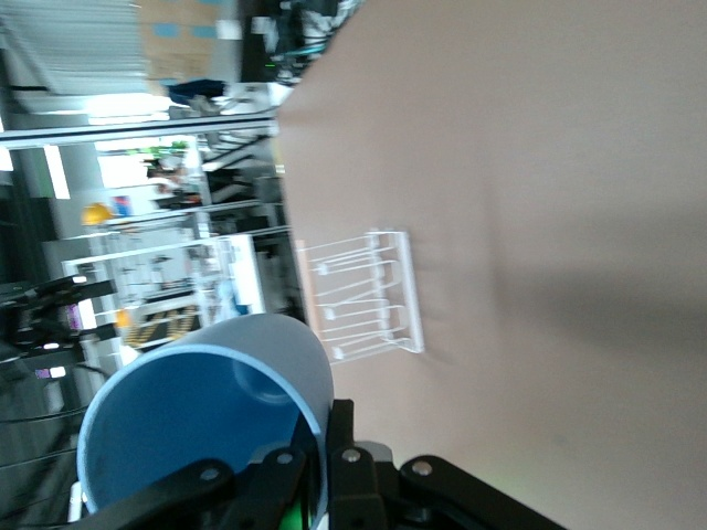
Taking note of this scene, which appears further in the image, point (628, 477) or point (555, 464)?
point (555, 464)

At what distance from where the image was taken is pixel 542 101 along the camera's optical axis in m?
0.450

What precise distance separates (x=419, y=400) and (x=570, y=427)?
15.00 inches

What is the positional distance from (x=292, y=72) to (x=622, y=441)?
3.508 ft

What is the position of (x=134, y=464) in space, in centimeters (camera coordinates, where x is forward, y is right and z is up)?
(16.2, -8.5, -7.5)

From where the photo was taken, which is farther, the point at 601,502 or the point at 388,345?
the point at 388,345

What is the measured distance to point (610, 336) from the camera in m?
0.436

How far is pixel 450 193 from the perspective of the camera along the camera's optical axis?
2.060ft

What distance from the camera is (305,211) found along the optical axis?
128.4cm

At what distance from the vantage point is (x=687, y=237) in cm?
35.1

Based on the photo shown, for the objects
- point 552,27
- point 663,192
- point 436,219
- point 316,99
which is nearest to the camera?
point 663,192

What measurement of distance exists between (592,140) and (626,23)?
0.322ft

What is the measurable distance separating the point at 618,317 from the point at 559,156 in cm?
17.5

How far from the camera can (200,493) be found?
0.102 m

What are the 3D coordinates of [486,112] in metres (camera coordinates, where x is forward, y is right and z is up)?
(0.528, 0.162, 0.192)

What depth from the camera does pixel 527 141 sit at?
47.9 cm

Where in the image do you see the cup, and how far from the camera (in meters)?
(210, 425), 0.196 meters

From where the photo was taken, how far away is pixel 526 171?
49.0 centimetres
